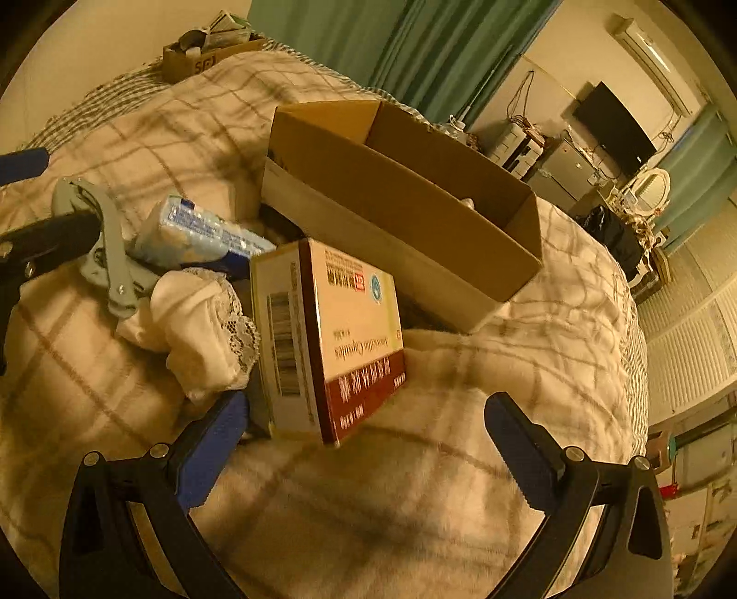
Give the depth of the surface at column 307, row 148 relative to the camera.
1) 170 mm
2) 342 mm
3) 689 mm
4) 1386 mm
1) 170 mm
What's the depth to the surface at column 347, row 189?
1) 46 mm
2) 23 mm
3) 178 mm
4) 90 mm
3) 178 mm
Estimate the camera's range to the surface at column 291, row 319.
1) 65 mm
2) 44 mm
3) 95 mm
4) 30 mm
3) 95 mm
